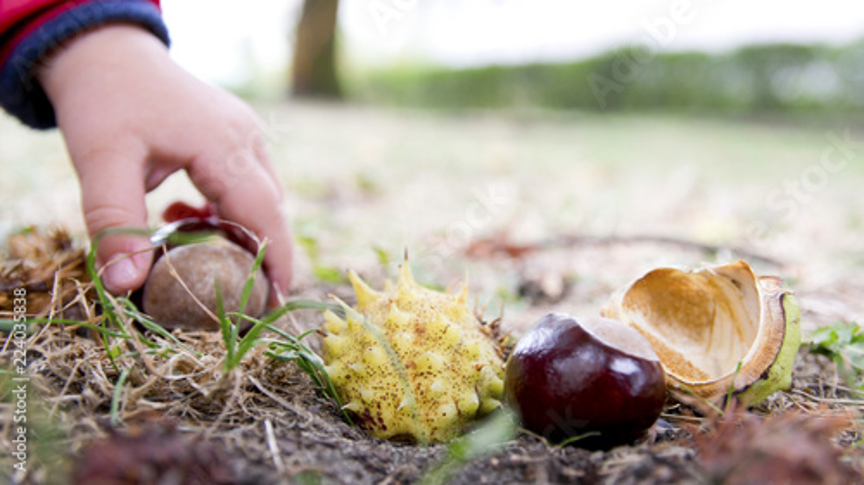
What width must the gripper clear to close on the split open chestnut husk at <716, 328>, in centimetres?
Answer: 4.6 cm.
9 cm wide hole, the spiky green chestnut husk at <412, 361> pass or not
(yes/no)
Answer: Yes.
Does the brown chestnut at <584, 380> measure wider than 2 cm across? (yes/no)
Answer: Yes.
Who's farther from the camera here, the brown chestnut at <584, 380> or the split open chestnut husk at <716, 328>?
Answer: The split open chestnut husk.
